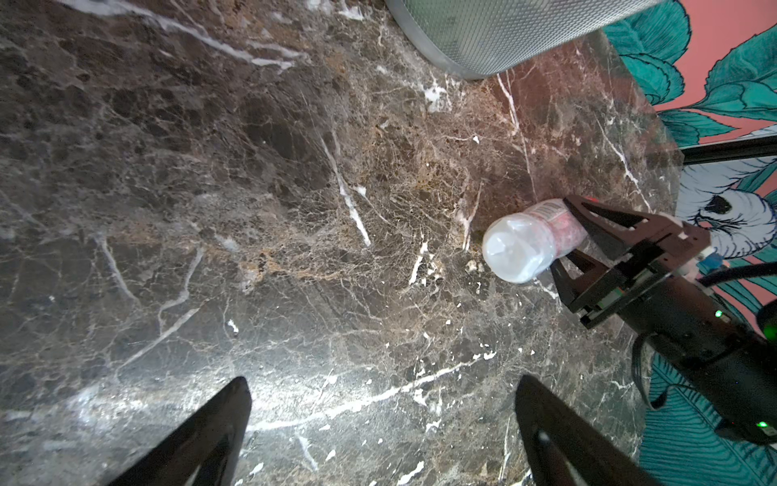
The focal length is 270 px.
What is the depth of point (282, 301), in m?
0.19
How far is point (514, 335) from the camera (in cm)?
32.9
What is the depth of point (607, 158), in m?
0.43
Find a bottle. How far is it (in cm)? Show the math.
Location: (521, 244)
Opposite edges: (512, 213), (549, 265)
Size in the image = √((549 − 512)² + (265 − 213)²) = 64 px
Real size ≈ 5.3 cm
Distance from the camera = focal length × real size / size in the image = 270 × 5.3 / 64 = 22.4 cm
